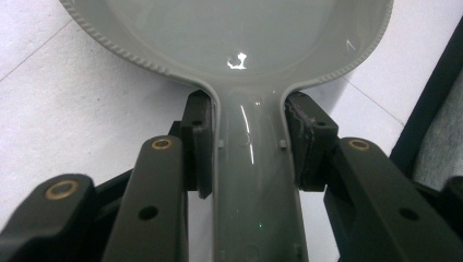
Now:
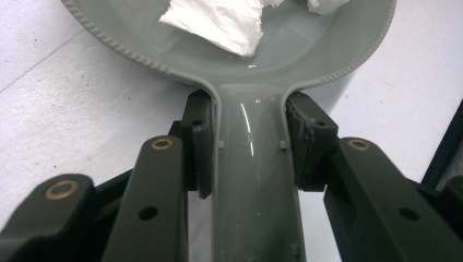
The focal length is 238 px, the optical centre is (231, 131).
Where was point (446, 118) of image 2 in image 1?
[435, 56]
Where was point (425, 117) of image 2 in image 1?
[415, 55]
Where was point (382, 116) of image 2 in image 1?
[376, 55]
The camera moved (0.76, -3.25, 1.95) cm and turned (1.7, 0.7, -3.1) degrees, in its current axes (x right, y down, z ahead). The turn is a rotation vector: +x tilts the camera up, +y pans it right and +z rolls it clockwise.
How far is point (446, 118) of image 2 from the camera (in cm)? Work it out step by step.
In image 1: (435, 56)
Lens distortion: small
Corrected for the turn = (435, 56) rotated by (-1.7, -0.7, 3.1) degrees = (432, 75)
Shift in y = 75 - 118 = -43 px
Pixels from centre = 75 - 131 = -56 px
Depth = (focal length × move down - pixels from centre × move ahead) / shift = (238 × (-3.25) - (-56) × 1.95) / (-43) = (-773.5 - (-109.2)) / (-43) = -664.3 / (-43) = 15.4 cm
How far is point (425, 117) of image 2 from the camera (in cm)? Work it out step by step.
In image 1: (415, 55)
Lens distortion: small
Corrected for the turn = (415, 55) rotated by (-1.7, -0.7, 3.1) degrees = (412, 73)
Shift in y = 73 - 117 = -44 px
Pixels from centre = 73 - 131 = -58 px
Depth = (focal length × move down - pixels from centre × move ahead) / shift = (238 × (-3.25) - (-58) × 1.95) / (-44) = (-773.5 - (-113.1)) / (-44) = -660.4 / (-44) = 15.0 cm
